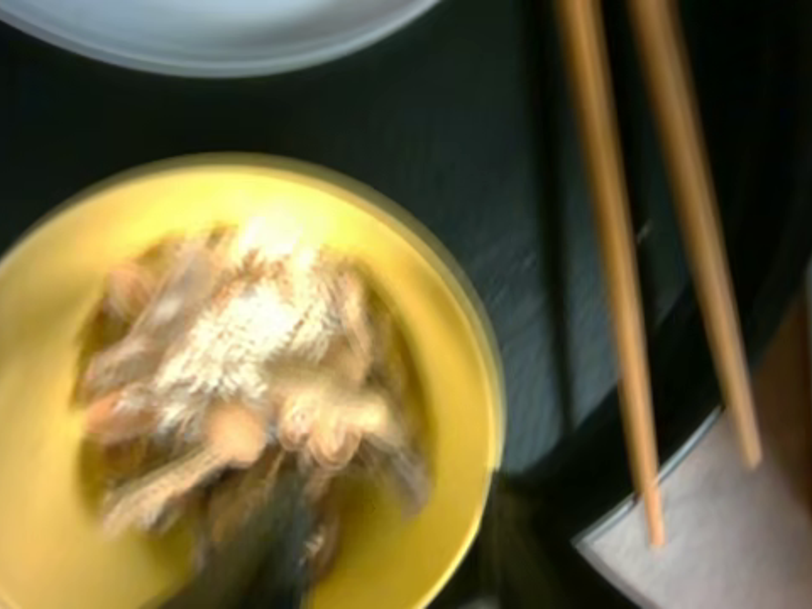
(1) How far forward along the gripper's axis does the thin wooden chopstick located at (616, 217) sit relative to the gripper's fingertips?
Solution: approximately 10.3 centimeters
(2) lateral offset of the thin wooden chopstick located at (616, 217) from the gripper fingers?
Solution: right: 7.1 centimeters
